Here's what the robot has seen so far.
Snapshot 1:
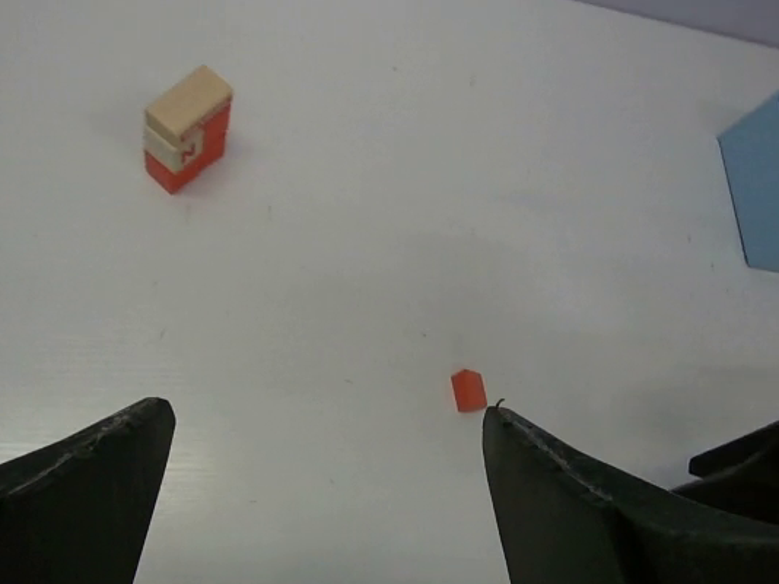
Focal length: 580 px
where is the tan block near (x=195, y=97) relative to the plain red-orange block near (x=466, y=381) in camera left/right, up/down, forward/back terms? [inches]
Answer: Left 7.8 in, up 7.8 in, back 2.7 in.
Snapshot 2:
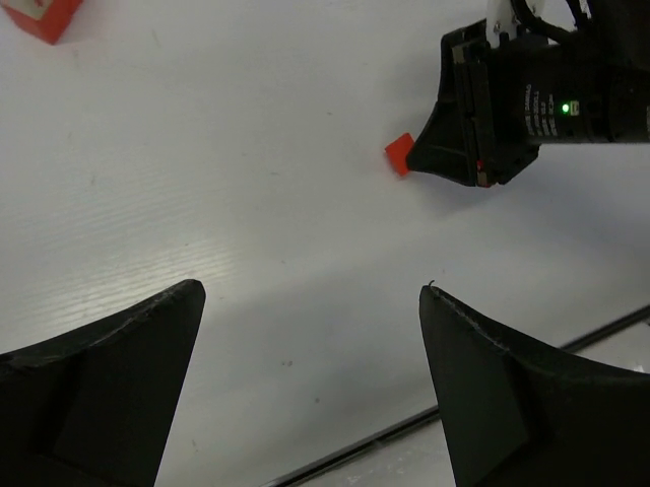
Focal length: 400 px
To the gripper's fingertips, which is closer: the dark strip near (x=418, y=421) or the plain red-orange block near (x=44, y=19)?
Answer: The dark strip.
